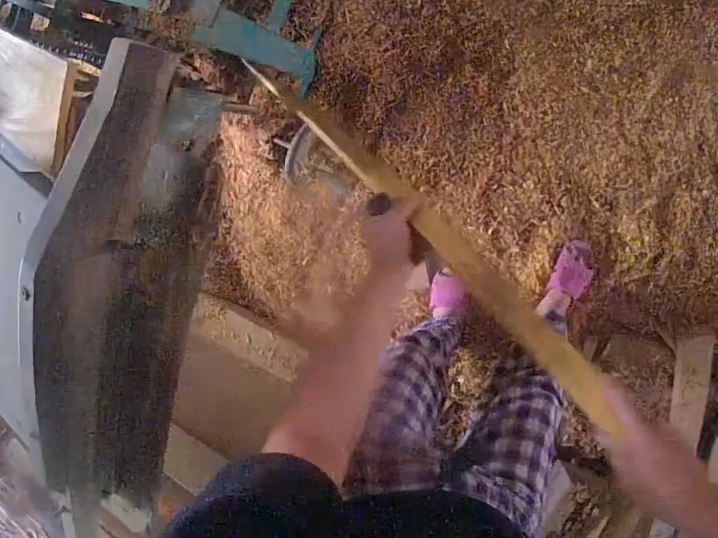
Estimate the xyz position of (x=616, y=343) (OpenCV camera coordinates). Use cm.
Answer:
(68.5, 21.6, 105.5)

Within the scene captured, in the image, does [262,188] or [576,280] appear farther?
[262,188]

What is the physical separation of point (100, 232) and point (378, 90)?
2.722 feet

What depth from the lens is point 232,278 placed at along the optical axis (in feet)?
4.422

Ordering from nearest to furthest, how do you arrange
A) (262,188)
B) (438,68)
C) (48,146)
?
(48,146) → (438,68) → (262,188)

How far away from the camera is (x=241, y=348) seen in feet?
4.366

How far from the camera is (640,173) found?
0.962 m

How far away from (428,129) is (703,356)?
99.1cm

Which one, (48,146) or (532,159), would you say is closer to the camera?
(48,146)

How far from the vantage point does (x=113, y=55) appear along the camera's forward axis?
0.308m

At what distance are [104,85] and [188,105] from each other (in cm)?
47.1

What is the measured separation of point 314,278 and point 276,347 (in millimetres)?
245

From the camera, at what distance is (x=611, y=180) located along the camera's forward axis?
3.237 feet

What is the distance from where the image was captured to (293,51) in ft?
3.291

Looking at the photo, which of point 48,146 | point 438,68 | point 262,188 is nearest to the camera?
point 48,146

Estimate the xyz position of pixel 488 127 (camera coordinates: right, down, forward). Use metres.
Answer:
(0.319, -0.344, 1.029)

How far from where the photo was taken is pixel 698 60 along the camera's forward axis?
0.841 m

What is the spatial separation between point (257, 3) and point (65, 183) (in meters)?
0.659

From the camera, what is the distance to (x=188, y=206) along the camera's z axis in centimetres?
46.9

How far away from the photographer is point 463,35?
0.992 meters

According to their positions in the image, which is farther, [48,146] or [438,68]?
[438,68]

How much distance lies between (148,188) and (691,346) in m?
1.281

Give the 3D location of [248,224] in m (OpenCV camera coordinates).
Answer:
(-0.329, -0.128, 1.303)
